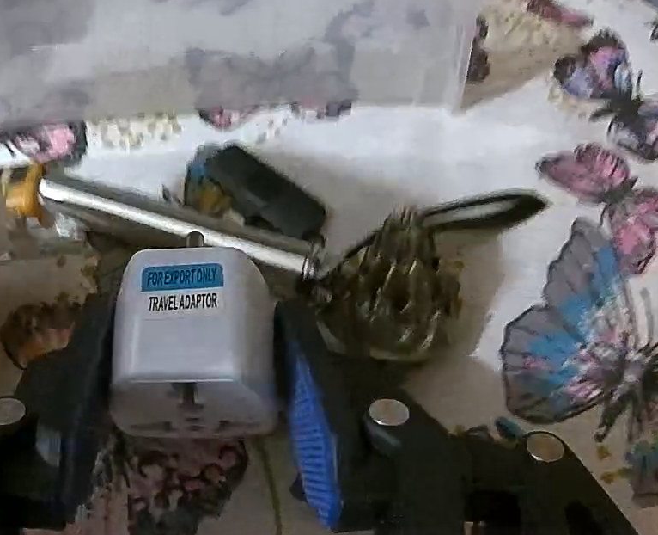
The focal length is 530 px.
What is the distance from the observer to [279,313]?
0.360ft

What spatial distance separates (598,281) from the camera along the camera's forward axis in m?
0.15

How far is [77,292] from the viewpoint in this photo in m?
0.15

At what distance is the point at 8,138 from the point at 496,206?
0.629 ft

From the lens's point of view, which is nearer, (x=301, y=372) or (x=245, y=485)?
(x=301, y=372)

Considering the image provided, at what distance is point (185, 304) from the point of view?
9.4 centimetres

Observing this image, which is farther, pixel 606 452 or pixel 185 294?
pixel 606 452

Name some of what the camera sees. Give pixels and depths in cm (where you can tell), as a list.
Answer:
- brown handle (24, 193): 16.3 cm
- small black block (265, 188): 16.8 cm
- wire brush (385, 292)
- white travel adaptor (192, 345): 9.1 cm

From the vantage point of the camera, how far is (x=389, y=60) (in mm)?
178

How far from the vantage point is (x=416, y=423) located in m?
0.08

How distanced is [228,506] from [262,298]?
2.15 inches

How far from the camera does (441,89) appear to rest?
19.0 cm

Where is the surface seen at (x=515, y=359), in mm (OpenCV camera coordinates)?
(53, 26, 141)

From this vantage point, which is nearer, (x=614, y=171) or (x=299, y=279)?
(x=299, y=279)

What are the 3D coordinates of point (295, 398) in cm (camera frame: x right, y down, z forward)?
(-0.5, 2.4, 9.7)

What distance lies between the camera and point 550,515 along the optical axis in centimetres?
6.6
